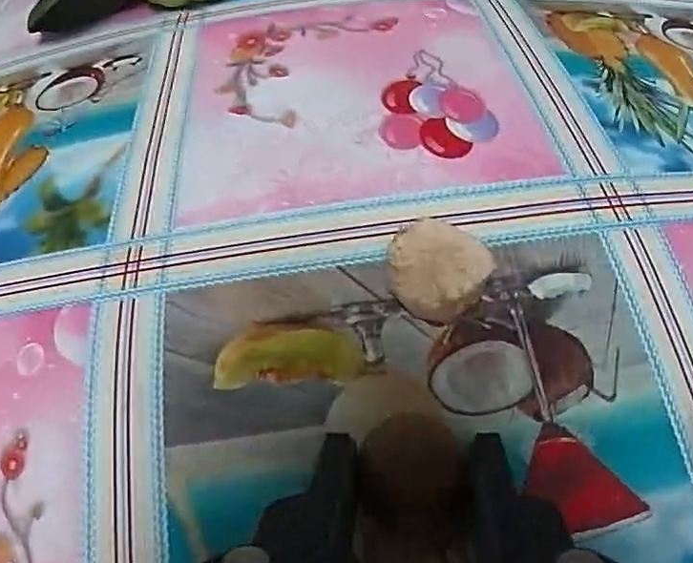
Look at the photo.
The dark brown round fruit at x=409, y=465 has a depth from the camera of 0.11 m.
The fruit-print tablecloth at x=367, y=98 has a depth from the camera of 0.20 m.
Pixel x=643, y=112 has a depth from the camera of 0.19 m.
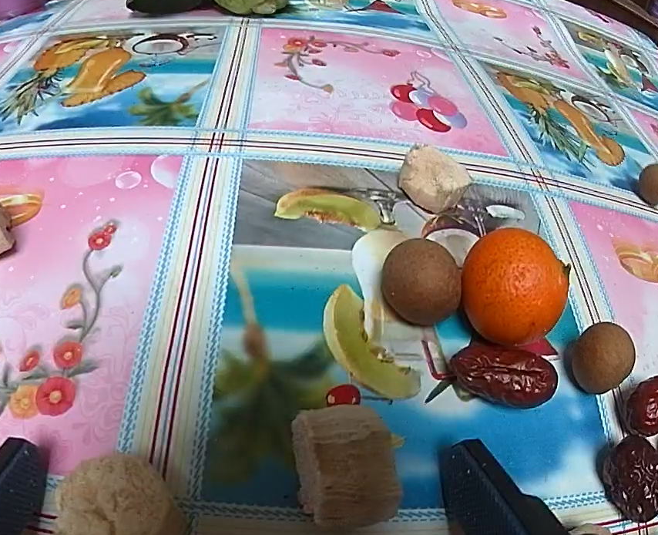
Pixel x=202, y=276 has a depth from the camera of 0.14 m.
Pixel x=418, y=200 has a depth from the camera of 0.17 m.
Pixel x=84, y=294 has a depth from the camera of 0.13 m.
